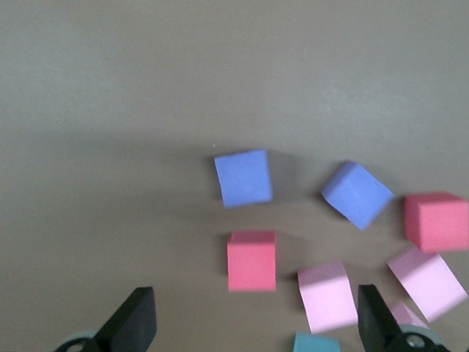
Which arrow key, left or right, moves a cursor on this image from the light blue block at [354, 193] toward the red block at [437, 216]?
right
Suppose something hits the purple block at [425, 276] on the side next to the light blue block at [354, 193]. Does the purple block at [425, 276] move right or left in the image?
right
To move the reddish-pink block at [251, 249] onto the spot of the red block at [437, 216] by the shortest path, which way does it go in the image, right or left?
right
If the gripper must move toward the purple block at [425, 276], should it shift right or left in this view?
right
